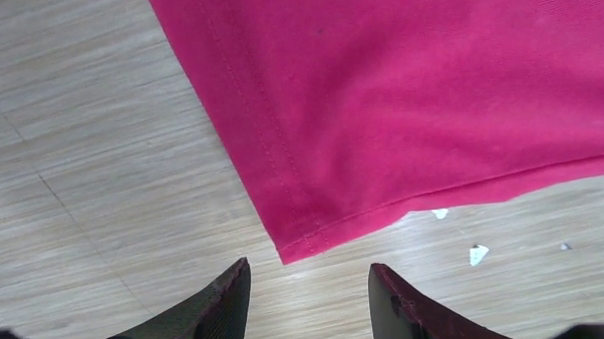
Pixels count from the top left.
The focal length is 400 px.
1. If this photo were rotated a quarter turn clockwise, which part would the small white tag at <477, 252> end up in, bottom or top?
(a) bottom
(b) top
a
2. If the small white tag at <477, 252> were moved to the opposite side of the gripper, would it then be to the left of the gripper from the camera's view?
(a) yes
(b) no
a
